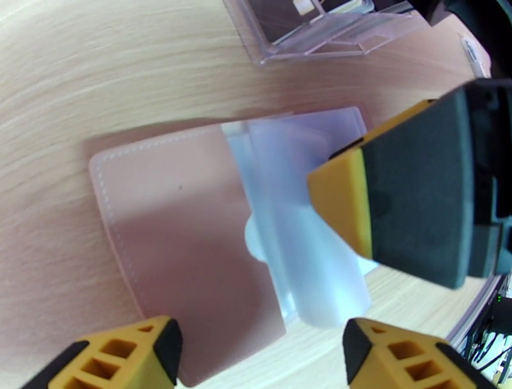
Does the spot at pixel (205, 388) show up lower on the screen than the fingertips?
yes

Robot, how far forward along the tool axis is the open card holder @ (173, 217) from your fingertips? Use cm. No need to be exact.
3cm

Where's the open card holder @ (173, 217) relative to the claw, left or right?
left

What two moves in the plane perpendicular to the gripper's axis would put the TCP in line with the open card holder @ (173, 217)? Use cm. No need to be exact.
4cm left / 3cm up

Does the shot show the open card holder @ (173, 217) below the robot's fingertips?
no

